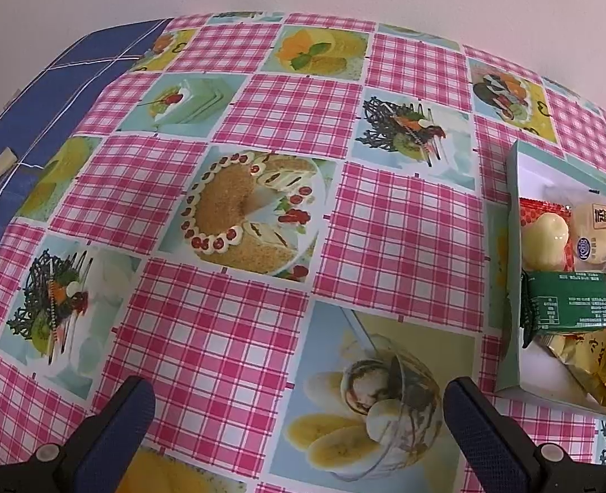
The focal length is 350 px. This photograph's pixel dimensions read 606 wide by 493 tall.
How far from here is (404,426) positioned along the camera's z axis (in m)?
0.181

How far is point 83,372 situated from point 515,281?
12.22 inches

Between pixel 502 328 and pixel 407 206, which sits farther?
pixel 407 206

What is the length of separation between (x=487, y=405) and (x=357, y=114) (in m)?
0.294

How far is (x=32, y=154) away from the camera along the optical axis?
0.317m

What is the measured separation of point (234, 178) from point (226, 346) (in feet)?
0.455

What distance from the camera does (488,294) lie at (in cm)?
22.5

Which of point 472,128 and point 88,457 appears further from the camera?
point 472,128

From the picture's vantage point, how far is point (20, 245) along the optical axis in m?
0.249

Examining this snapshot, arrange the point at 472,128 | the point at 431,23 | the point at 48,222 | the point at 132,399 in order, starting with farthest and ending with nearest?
1. the point at 431,23
2. the point at 472,128
3. the point at 48,222
4. the point at 132,399

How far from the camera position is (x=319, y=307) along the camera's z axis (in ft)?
0.725

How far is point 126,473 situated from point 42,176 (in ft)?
1.027

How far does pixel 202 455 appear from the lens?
0.171 metres

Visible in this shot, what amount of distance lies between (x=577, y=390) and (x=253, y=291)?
0.257 m

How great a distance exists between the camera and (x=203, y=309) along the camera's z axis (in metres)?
0.221

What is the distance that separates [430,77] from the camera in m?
0.355

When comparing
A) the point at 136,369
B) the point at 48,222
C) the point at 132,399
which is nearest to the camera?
the point at 132,399

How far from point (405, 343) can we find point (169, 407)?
15.7cm

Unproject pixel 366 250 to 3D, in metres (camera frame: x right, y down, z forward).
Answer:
(0.046, 0.002, 0.244)

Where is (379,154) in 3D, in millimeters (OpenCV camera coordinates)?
(67, -81, 292)

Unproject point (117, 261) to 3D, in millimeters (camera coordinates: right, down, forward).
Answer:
(-144, 9, 240)

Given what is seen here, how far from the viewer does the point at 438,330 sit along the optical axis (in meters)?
0.213

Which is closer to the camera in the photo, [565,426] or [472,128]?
[565,426]
